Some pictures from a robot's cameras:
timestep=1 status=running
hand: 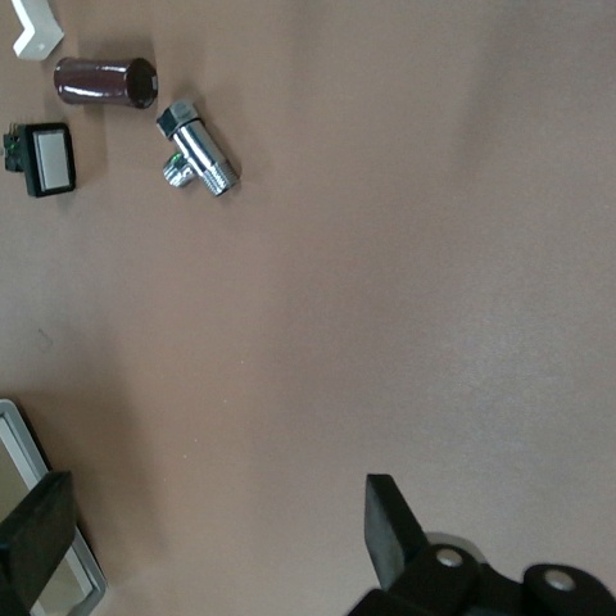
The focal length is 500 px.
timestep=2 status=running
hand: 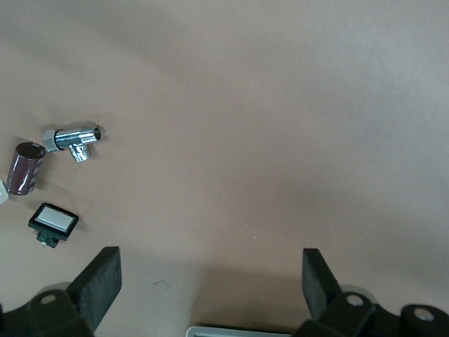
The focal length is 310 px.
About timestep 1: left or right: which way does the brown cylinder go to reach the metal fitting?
right
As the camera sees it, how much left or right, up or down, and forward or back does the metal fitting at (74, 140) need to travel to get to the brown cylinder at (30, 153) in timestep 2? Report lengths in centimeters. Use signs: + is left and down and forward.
5.5, 1.4, 0.9
